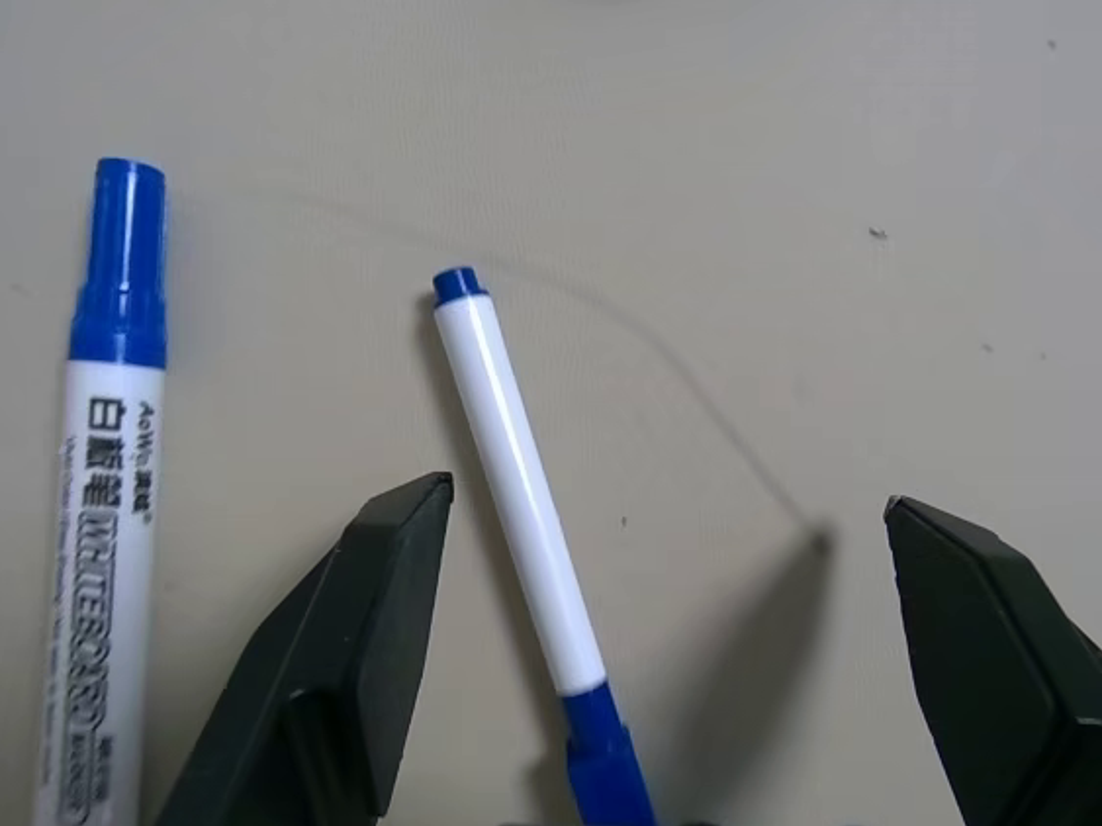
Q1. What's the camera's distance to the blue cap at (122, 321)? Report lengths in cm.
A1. It's roughly 12.3 cm from the lens.

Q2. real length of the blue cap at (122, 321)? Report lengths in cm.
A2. It measures roughly 3.3 cm.

